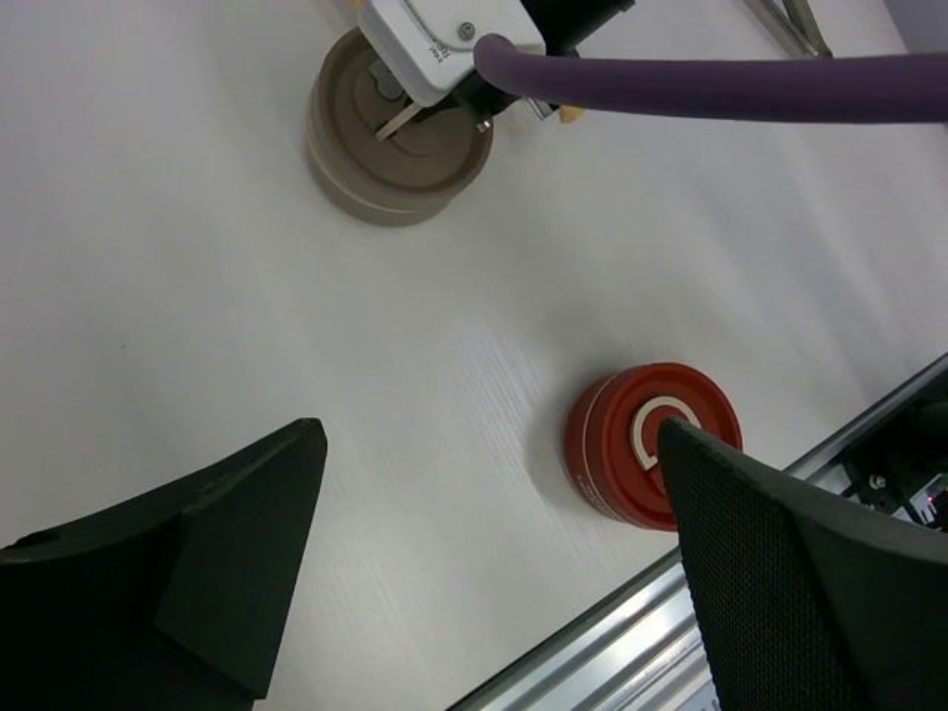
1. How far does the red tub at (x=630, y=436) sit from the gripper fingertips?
26.0 cm.
